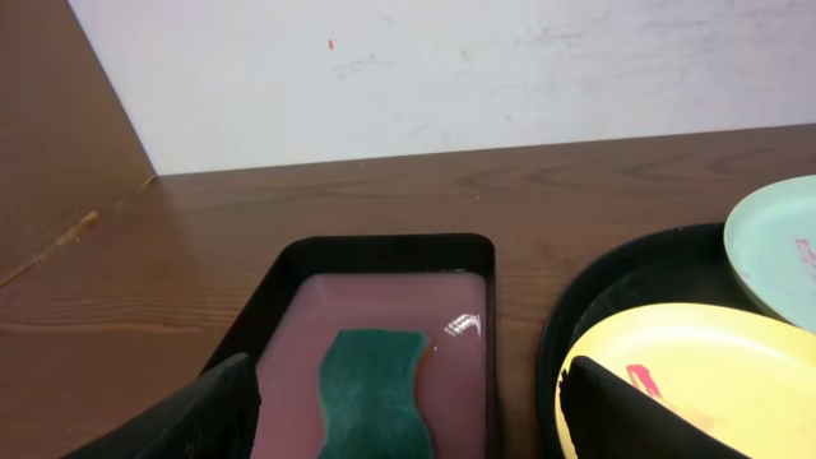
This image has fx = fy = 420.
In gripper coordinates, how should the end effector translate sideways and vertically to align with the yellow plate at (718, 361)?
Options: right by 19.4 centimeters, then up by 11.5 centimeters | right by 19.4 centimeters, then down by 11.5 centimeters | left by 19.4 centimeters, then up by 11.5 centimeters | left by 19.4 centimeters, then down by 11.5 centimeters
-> right by 19.4 centimeters, then down by 11.5 centimeters
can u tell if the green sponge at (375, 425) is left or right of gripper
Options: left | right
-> left
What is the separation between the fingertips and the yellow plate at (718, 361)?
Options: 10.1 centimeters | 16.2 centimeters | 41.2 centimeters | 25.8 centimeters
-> 25.8 centimeters
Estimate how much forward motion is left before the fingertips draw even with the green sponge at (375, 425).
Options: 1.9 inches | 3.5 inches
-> 3.5 inches
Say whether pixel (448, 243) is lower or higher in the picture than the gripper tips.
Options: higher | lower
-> higher
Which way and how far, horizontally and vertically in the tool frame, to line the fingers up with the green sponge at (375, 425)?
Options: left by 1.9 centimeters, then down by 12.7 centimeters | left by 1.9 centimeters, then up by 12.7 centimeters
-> left by 1.9 centimeters, then down by 12.7 centimeters
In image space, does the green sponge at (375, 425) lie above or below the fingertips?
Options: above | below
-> below
